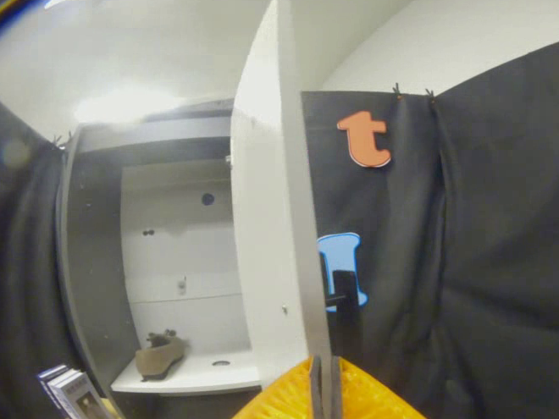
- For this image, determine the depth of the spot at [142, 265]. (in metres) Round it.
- 0.70 metres
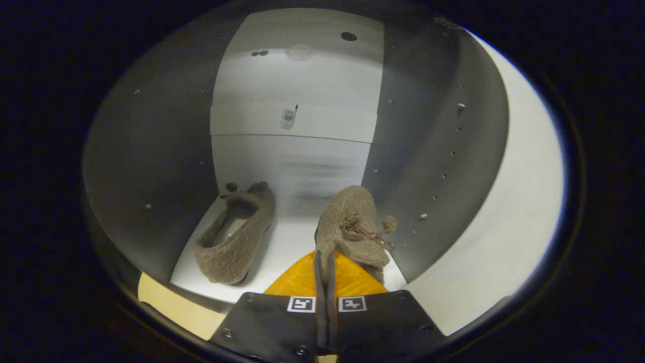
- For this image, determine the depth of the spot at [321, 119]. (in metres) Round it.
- 0.29 metres
